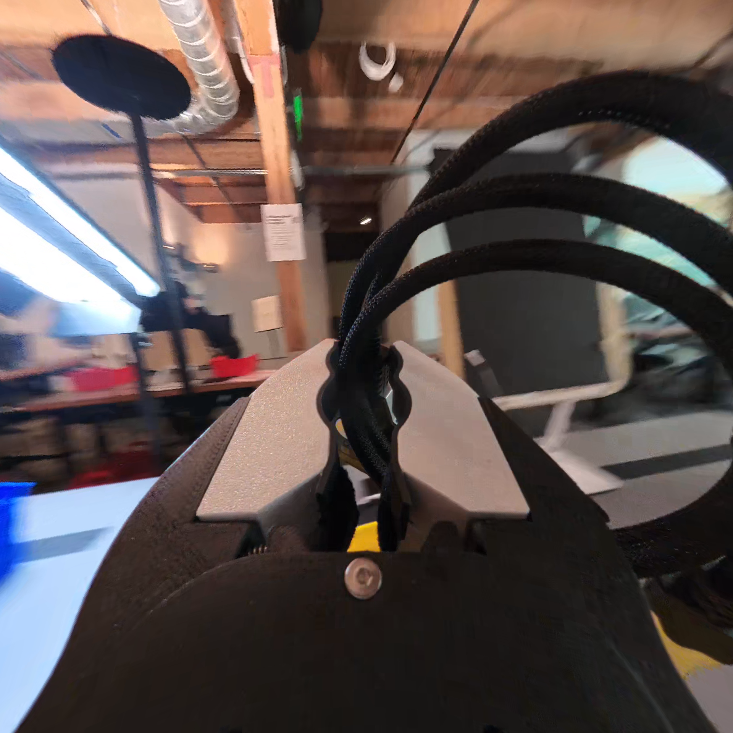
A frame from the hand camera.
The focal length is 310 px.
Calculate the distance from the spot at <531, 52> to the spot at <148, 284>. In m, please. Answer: Estimated: 3.9 m.
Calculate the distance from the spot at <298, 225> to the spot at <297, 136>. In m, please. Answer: Estimated: 1.7 m.
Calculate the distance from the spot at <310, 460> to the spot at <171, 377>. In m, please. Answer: Estimated: 2.0 m.
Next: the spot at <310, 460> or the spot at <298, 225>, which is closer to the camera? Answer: Pretty sure it's the spot at <310, 460>.
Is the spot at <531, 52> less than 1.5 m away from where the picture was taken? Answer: No
